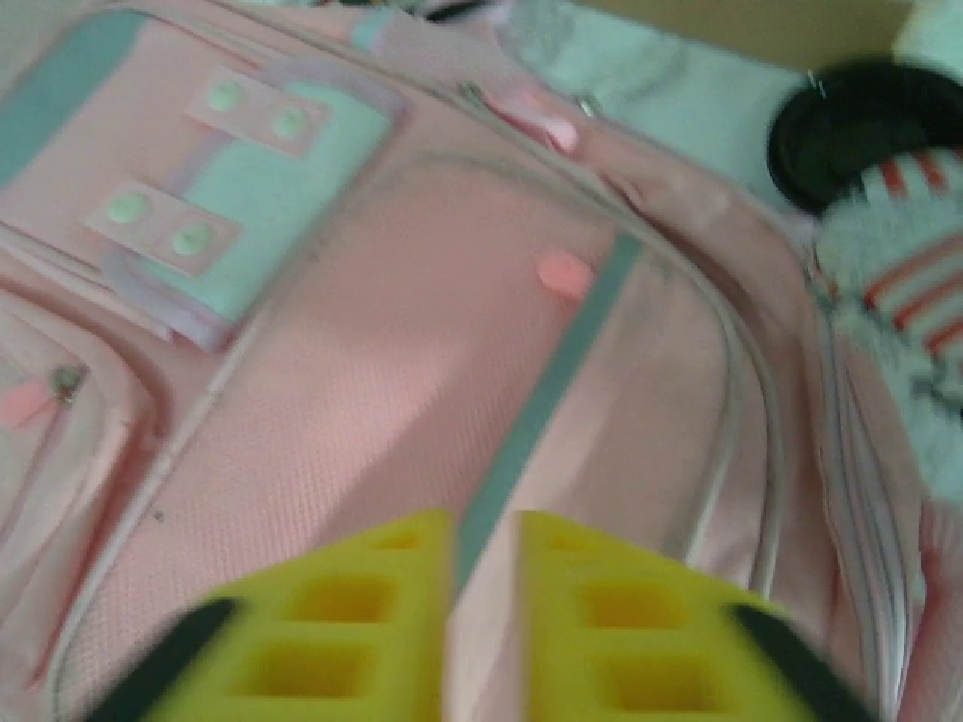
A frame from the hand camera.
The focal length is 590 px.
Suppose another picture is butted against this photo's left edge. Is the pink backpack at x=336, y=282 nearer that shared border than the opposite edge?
Yes.
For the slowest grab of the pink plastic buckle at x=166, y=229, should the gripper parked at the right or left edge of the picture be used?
Right.
